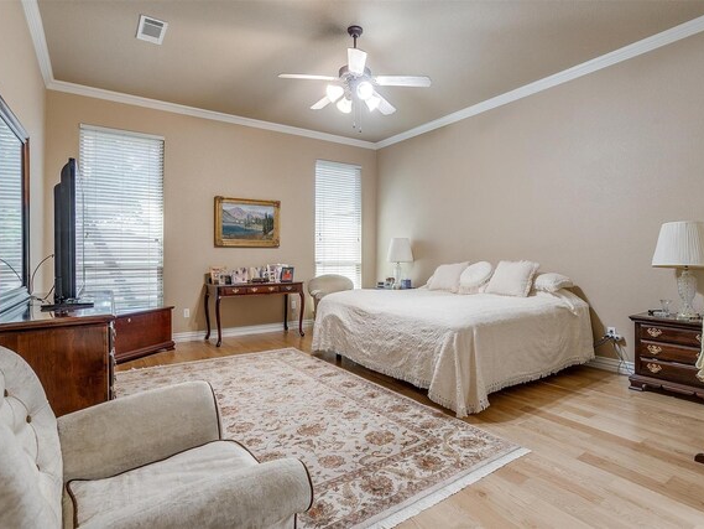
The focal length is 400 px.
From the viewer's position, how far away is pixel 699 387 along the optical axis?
2804mm

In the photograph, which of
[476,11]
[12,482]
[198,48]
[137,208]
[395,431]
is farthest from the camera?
[137,208]

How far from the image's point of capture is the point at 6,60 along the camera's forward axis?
2.37m

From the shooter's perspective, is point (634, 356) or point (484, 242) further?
point (484, 242)

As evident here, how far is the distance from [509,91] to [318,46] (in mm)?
2187

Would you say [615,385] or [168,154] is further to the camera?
[168,154]

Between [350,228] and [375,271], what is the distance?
2.72 feet

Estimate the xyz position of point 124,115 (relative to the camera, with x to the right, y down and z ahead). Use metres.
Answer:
(-2.56, -1.67, 4.56)

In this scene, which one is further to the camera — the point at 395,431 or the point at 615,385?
the point at 615,385

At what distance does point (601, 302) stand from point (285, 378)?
3.00 m

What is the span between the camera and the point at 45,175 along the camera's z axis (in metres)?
4.15

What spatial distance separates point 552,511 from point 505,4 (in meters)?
3.12

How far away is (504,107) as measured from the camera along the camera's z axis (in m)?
4.49

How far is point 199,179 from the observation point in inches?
198

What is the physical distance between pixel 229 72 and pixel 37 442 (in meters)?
3.68

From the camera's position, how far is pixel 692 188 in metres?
3.12

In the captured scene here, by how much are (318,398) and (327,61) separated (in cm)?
295

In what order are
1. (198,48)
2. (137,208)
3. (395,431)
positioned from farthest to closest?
(137,208), (198,48), (395,431)

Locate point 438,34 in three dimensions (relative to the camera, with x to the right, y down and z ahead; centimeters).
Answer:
(70, -185, 320)

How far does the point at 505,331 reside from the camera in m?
2.93

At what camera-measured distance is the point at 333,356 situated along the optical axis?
428cm

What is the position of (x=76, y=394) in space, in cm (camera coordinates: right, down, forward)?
(-129, 61, 190)

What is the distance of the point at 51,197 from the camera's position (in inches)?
167
